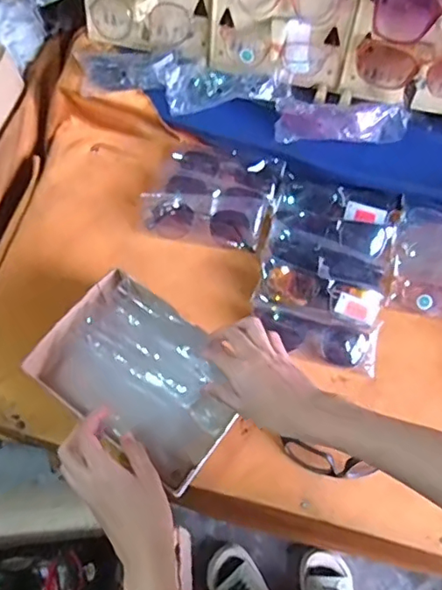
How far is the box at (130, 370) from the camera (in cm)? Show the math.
Endpoints: (65, 313), (221, 440)
True size ~ 21.4 cm
Apparent size = sqrt((221 - 65)**2 + (440 - 313)**2) = 201 px
Focal length ~ 540 px
Depth = focal length * true size / apparent size = 540 * 21.4 / 201 = 57.5 cm
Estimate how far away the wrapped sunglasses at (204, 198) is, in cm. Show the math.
Endpoints: (142, 195), (267, 216)
True size ~ 16.2 cm
Apparent size = sqrt((267 - 142)**2 + (216 - 195)**2) = 127 px
Depth = focal length * true size / apparent size = 540 * 16.2 / 127 = 68.9 cm
